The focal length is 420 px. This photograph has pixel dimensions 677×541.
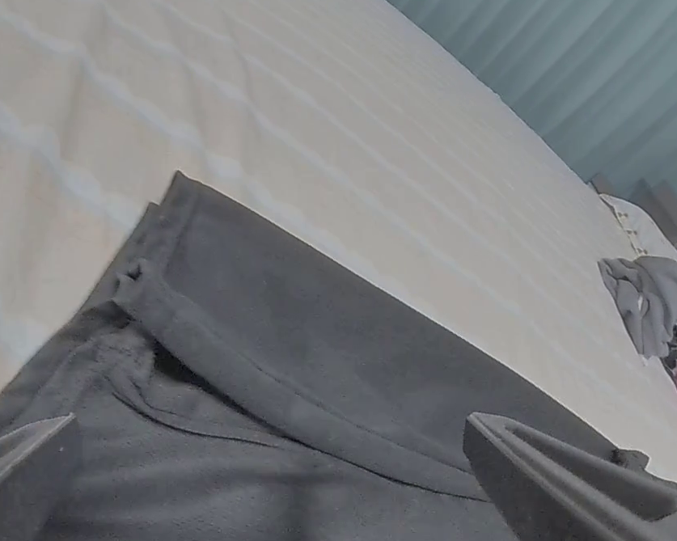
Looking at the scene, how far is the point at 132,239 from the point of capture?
0.570 feet

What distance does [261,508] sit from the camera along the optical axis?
0.140 meters

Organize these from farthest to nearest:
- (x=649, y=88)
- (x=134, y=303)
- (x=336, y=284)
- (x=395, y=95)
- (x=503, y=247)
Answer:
(x=649, y=88), (x=395, y=95), (x=503, y=247), (x=336, y=284), (x=134, y=303)

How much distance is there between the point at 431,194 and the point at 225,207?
10.19 inches

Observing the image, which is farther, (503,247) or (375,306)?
(503,247)

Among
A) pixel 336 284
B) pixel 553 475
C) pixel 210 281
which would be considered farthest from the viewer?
pixel 336 284

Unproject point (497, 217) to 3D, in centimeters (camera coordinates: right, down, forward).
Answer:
(19.7, -6.2, 50.5)

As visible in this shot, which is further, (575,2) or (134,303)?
(575,2)

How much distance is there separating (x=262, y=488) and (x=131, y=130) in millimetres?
192

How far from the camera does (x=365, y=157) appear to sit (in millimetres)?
364

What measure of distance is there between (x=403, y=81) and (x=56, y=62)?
51.9cm

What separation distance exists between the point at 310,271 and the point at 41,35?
22.3cm

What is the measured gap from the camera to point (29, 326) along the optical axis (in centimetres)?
12.9

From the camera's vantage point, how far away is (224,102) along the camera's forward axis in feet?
0.905

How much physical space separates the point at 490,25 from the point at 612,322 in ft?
4.137

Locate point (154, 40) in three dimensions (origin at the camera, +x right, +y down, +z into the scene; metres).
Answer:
(-0.134, -0.171, 0.265)

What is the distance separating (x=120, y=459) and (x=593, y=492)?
0.425 feet

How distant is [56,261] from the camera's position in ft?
0.484

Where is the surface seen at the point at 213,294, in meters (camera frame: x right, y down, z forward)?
(-0.052, 0.011, 0.172)

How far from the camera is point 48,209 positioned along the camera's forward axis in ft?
0.504

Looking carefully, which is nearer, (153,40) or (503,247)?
(153,40)

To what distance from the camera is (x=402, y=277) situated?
0.297m

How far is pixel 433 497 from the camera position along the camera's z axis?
7.70 inches
